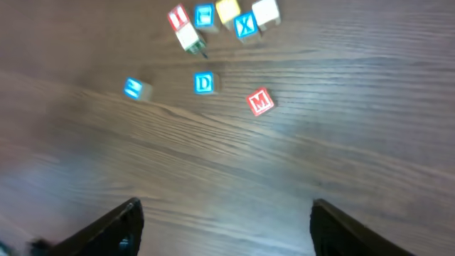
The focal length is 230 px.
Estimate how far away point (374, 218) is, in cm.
29.9
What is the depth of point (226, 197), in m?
0.369
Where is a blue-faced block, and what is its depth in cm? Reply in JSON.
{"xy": [138, 89], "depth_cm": 38.0}
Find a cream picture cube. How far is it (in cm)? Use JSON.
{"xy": [266, 11], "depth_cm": 30.3}
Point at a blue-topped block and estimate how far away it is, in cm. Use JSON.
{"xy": [206, 78], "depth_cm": 33.7}
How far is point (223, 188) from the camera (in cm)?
37.0
